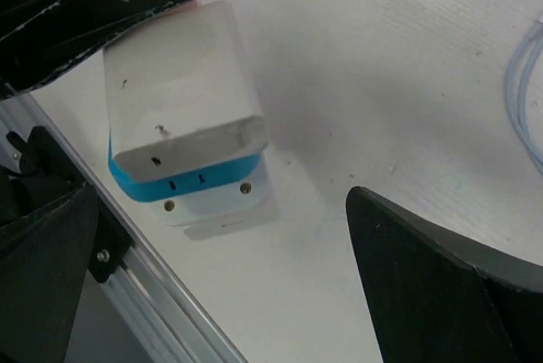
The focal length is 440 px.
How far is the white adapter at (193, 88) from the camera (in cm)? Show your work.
Real span: about 5.1 cm
Endpoints: (108, 112), (245, 75)
Span in the image = sqrt((245 - 108)^2 + (112 - 75)^2) = 142 px
Depth = focal length * real span / span in the image = 440 * 5.1 / 142 = 15.8 cm
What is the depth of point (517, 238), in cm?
25.2
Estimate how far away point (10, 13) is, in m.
0.143
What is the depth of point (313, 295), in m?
0.331
